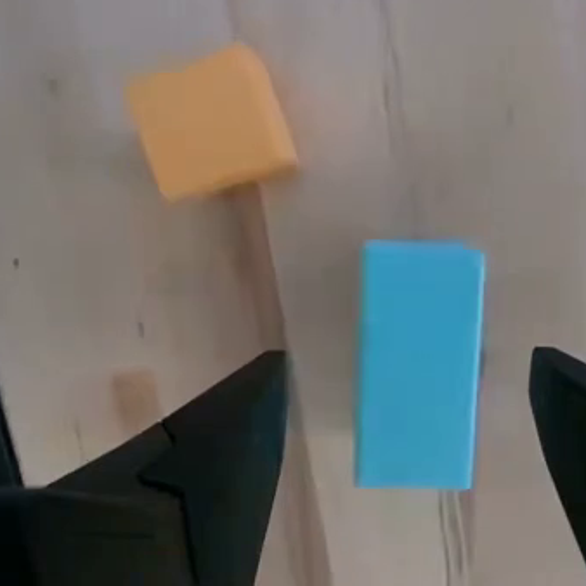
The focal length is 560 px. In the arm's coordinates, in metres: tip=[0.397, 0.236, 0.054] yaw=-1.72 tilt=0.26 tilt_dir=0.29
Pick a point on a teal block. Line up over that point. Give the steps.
Teal block: at (416, 364)
Where the gripper would land: (420, 338)
Gap right in the image ≈ -0.001 m
Gap up in the image ≈ -0.006 m
Image right, in the arm's axes = (cos(yaw), sin(yaw)) = (cos(-1.72), sin(-1.72)) = (-0.149, -0.989)
Image up, in the arm's axes = (-sin(yaw), cos(yaw)) = (0.989, -0.149)
Move = gap right × image right + gap up × image up = -0.001 × (-0.149, -0.989) + (-0.006) × (0.989, -0.149) = (-0.006, 0.002) m
Goal = tip + move = (0.397, 0.236) + (-0.006, 0.002) = (0.391, 0.238) m
Length of the move = √((-0.006)² + 0.002²) = 0.006 m
Lined up before moving (within 0.02 m)? 0.006 < 0.02, so yes
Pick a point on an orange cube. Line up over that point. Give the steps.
Orange cube: at (210, 122)
Where the gripper would land: (420, 338)
Gap right in the image ≈ -0.050 m
Gap up in the image ≈ 0.051 m
Image right, in the arm's axes = (cos(yaw), sin(yaw)) = (cos(-1.72), sin(-1.72)) = (-0.149, -0.989)
Image up, in the arm's axes = (-sin(yaw), cos(yaw)) = (0.989, -0.149)
Move = gap right × image right + gap up × image up = -0.050 × (-0.149, -0.989) + 0.051 × (0.989, -0.149) = (0.058, 0.042) m
Goal = tip + move = (0.397, 0.236) + (0.058, 0.042) = (0.455, 0.278) m
Length of the move = √(0.058² + 0.042²) = 0.072 m
Lined up before moving (within 0.02 m)? 0.072 ≥ 0.02, so no
